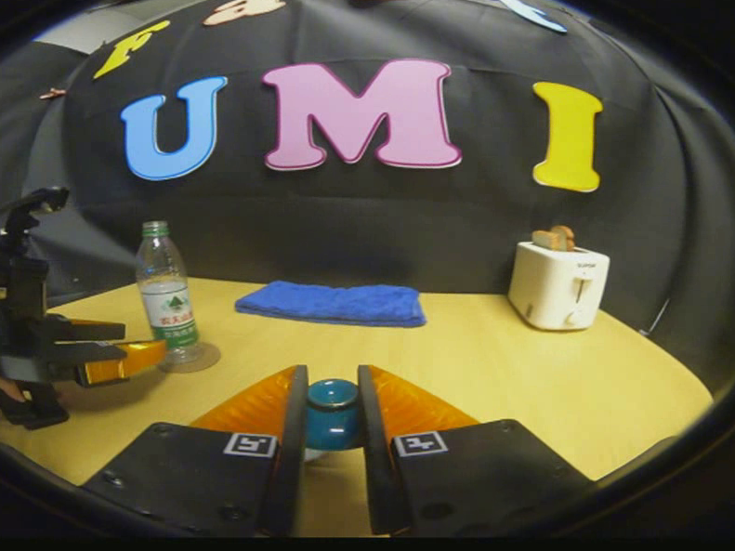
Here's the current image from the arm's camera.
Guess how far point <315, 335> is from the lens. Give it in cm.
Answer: That's 41.4 cm.
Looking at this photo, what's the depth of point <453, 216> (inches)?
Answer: Estimated at 20.4 in.
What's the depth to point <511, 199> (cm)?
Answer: I'd say 49.1 cm.
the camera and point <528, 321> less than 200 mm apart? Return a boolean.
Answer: false
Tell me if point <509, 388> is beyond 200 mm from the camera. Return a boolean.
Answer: true
